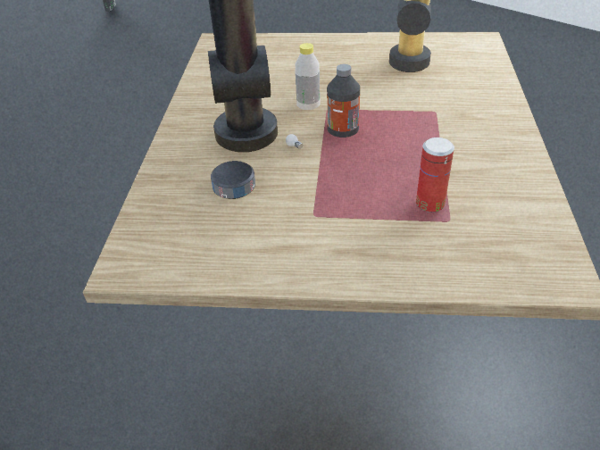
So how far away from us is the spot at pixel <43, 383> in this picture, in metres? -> 1.83
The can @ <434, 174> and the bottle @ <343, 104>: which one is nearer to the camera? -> can
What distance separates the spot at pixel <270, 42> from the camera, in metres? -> 1.63
